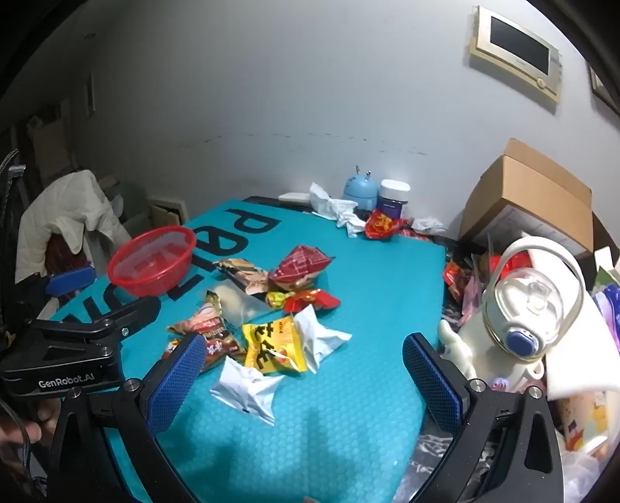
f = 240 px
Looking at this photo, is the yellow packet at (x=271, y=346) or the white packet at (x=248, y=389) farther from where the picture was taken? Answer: The yellow packet
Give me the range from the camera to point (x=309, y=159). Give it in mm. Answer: 594 millimeters
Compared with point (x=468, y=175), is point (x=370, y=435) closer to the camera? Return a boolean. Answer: True
